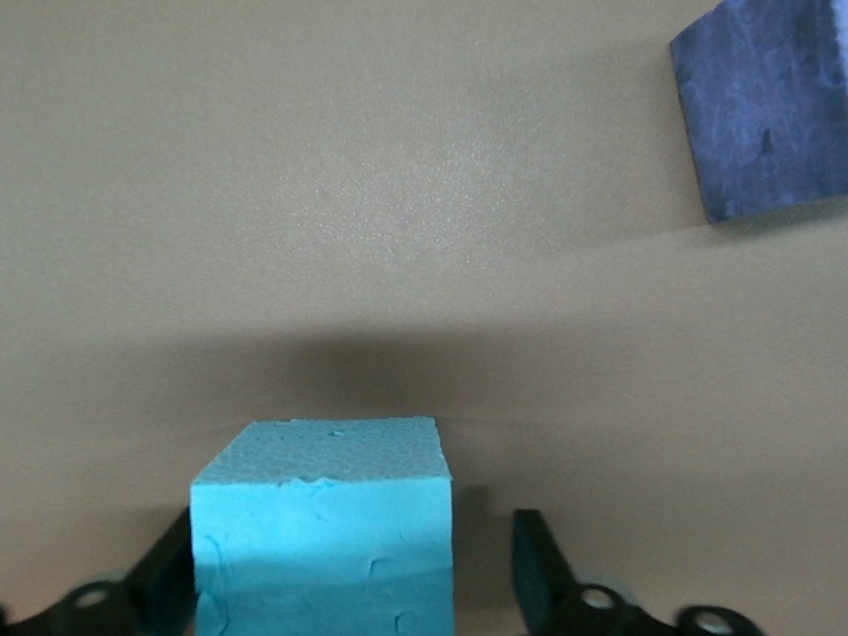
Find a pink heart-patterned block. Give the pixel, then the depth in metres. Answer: The camera can't see the pink heart-patterned block from here.
